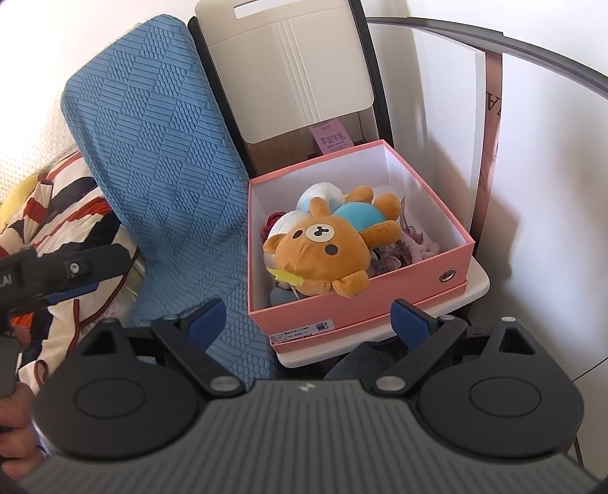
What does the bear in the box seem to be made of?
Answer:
It seems to be made of soft plush fabric.
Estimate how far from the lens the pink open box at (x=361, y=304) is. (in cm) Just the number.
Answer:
35.1
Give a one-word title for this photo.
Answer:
Toybox
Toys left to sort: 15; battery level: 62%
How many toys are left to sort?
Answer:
There are 15 toys left to sort.
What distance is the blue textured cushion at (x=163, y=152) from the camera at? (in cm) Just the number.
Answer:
47.0
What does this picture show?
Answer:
A black gripper faces an open pink box of soft toys resting on a folding chair, next to a blue textured cover and a striped fabric.
